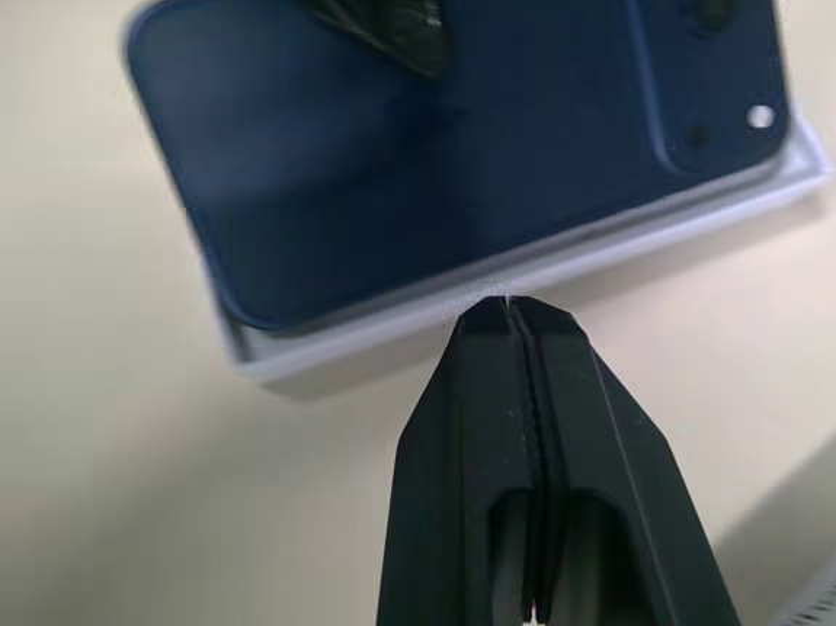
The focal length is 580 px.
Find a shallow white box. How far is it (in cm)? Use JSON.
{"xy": [272, 358], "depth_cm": 13.7}
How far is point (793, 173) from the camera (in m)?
0.167
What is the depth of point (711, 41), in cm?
13.6
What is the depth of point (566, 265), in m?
0.147
